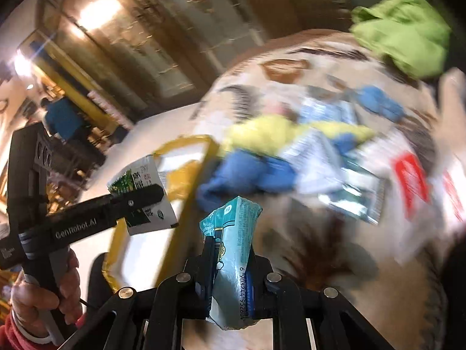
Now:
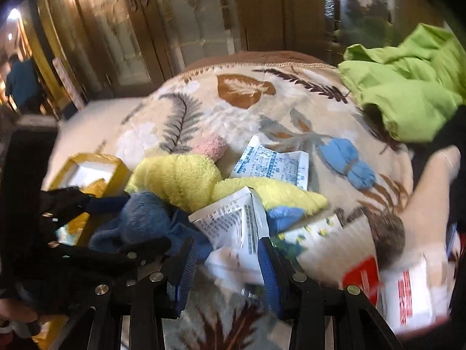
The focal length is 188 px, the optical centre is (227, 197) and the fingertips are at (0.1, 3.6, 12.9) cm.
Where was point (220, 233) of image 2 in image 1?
[304, 161]
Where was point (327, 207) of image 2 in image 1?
[373, 135]
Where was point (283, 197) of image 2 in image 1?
[341, 131]
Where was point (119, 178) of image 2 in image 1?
[210, 152]
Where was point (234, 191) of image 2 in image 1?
[306, 132]
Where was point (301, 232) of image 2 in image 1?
[359, 152]
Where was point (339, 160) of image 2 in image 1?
[373, 102]
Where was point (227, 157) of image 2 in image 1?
[293, 118]
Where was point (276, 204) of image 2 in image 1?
[337, 136]
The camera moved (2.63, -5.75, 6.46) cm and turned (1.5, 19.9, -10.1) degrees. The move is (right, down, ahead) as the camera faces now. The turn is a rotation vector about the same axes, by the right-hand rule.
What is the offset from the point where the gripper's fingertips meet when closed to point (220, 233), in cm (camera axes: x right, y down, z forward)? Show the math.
In image 1: (304, 161)
Lens distortion: small
Corrected for the turn = (304, 161) rotated by (-1.5, -19.9, 10.1) degrees = (239, 176)
Disparity in y = 176 - 233 = -57 px
Pixels from centre = 176 - 197 = -21 px
Depth = (focal length · move down - pixels from centre · move ahead) / disparity = (188 · (-5.75) - (-21) · 6.46) / (-57) = (-1081 - (-135.66)) / (-57) = -945.34 / (-57) = 16.6 cm
Right of the camera = (x - centre x) · depth / focal length = (220 - 227) · 16.6 / 188 = -0.6 cm
Down from the camera = (y - centre y) · depth / focal length = (233 - 197) · 16.6 / 188 = 3.2 cm
From the fingertips = (right, down, depth) - fingertips = (-0.6, 3.2, 16.6) - (0.1, 3.6, 12.9) = (-0.7, -0.4, 3.7) cm
Is that point where the fingertips would close? no
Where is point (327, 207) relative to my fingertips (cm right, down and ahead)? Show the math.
In image 1: (373, 135)
Lens distortion: too large to triangulate
Depth by eye ≈ 18.9 cm
Right of the camera ≈ 11.2 cm
Down from the camera ≈ 1.1 cm
From the fingertips = (right, down, depth) - fingertips = (11.2, 1.1, 18.9) - (0.1, 3.6, 12.9) = (11.1, -2.5, 6.0) cm
Is that point where the fingertips would close? no
